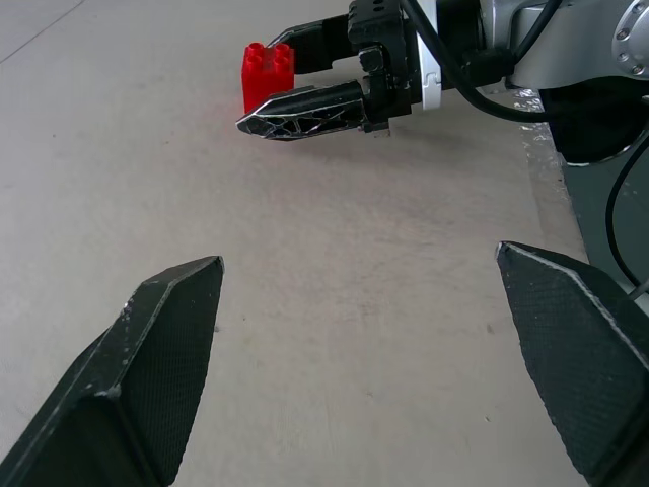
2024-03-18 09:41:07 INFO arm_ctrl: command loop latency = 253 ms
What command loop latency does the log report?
253 ms
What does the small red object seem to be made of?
It seems to be made of plastic.
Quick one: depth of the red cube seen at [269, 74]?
23.7 cm
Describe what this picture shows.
A robot arm at the top holds a red toy brick in its black gripper over a pale surface, while the dark fingers of another gripper frame the view from below.
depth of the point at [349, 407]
15.6 cm
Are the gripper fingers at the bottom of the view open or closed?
Open
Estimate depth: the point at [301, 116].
22.1 cm
